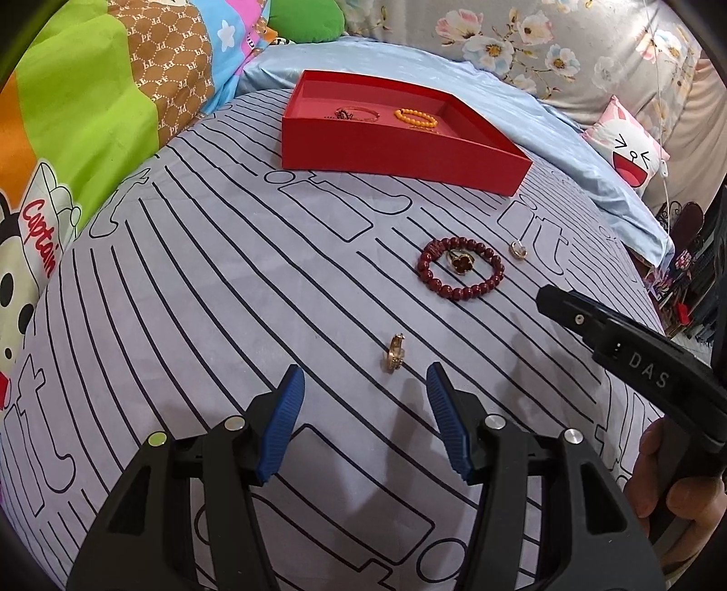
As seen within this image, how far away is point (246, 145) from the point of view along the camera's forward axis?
0.765 feet

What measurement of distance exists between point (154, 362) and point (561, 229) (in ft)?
1.251

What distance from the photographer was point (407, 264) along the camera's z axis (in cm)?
17.8

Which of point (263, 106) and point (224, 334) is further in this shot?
point (263, 106)

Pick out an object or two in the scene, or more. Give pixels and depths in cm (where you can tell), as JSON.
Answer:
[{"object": "striped lilac sheet", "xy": [227, 296], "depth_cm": 14.2}, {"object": "dark red bead bracelet", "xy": [461, 268]}, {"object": "orange bead bracelet", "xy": [416, 118]}, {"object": "colourful cartoon quilt", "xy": [68, 114]}, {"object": "pink cartoon pillow", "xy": [632, 150]}, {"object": "red tray", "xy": [400, 150], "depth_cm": 21.1}]

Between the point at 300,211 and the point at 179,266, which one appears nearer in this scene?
the point at 179,266

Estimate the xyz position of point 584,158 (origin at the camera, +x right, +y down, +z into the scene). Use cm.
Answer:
(56.0, -34.8, 47.8)

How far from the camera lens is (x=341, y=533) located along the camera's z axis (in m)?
0.086

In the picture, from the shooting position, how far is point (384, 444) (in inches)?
4.46

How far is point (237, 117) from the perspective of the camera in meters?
0.278

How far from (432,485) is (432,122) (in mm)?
421

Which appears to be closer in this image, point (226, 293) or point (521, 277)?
point (226, 293)

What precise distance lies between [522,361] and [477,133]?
30.5cm

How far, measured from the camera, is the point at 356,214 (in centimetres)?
19.5

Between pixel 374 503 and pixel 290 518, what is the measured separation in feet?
0.121

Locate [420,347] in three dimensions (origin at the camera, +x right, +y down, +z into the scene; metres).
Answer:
(0.031, 0.028, 0.146)

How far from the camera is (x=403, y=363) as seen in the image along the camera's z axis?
0.139 m

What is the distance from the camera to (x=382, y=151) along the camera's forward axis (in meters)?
0.211
